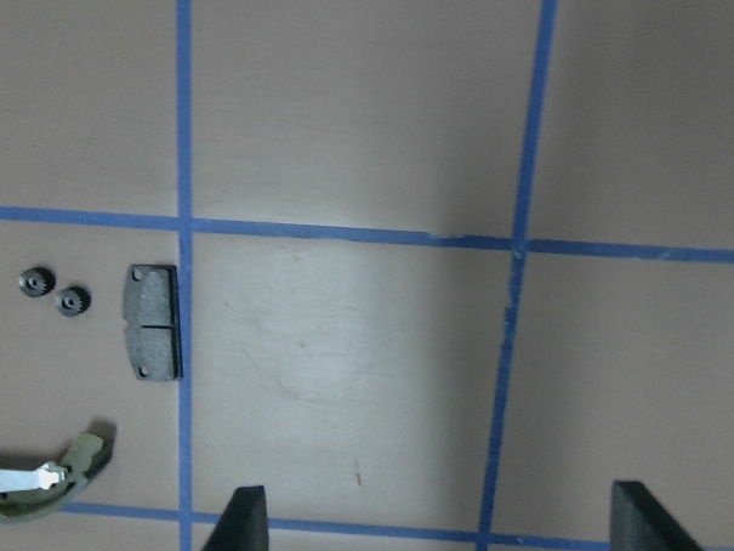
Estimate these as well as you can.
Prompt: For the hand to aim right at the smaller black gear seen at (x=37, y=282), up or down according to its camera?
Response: Up.

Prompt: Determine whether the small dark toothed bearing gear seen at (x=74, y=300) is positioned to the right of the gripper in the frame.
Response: No.

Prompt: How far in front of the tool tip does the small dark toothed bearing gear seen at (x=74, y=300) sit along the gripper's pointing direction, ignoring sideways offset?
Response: 0.25 m.

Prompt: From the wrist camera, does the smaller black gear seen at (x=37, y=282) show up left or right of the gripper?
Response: Left.

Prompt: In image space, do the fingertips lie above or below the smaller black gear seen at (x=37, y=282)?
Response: Below.

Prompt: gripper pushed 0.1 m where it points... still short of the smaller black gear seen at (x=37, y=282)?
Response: Yes.

